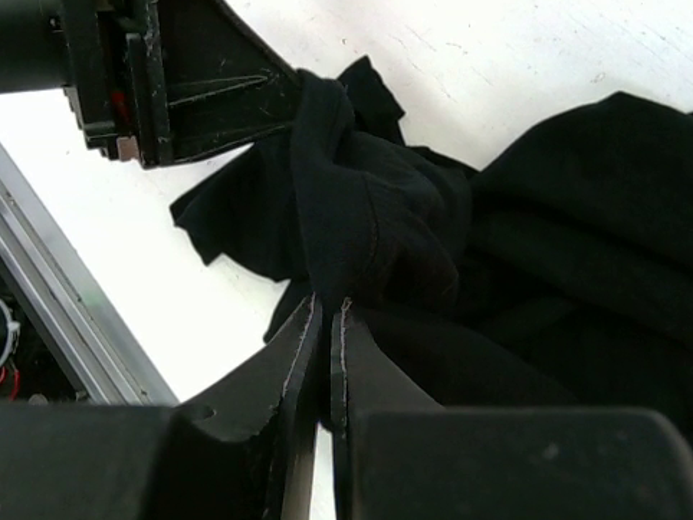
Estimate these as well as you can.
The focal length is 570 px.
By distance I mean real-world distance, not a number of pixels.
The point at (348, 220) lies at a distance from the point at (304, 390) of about eight centimetres.
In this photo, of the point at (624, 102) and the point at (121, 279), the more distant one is the point at (121, 279).
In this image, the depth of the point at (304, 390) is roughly nine centimetres.
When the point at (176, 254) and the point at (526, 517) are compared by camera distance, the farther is the point at (176, 254).
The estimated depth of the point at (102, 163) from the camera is forty-six centimetres.
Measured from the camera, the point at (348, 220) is sixteen centimetres away.
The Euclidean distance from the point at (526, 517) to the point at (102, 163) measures forty-eight centimetres.
